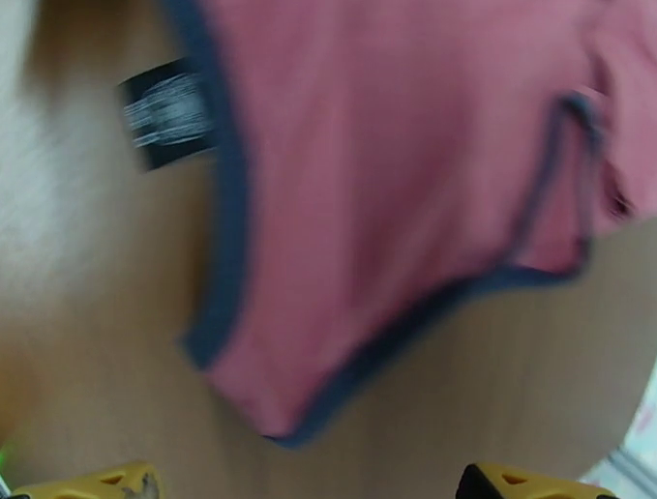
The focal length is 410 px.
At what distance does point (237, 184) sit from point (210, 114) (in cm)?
2.9

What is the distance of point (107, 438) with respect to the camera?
0.530ft

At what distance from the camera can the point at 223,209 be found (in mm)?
150

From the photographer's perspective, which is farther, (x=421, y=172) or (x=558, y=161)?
(x=558, y=161)

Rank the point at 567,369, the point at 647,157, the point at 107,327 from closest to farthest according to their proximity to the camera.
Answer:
the point at 107,327, the point at 647,157, the point at 567,369

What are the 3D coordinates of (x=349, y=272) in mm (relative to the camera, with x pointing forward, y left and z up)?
(180, -9, -10)

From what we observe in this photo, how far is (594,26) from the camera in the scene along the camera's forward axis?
0.647ft

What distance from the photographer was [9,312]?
130mm

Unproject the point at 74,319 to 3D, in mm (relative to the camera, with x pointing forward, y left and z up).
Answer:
(143, 106, -28)

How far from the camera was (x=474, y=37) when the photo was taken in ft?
0.555

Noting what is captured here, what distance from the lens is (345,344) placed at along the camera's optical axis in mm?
191

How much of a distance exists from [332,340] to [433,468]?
0.506 feet

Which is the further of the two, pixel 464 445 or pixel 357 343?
pixel 464 445

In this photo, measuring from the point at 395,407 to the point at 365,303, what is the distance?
0.076 meters

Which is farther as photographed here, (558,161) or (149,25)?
(558,161)

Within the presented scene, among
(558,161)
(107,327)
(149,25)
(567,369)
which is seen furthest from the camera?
(567,369)

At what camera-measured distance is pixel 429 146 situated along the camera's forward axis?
0.178 m

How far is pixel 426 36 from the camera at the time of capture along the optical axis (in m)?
0.161

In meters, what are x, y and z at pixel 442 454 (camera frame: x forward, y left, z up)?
(0.254, -0.082, -0.144)

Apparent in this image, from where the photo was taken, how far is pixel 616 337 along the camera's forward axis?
1.030ft

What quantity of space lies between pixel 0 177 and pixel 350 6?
0.516 feet

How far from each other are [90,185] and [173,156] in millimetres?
35

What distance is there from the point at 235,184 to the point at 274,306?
0.055 metres
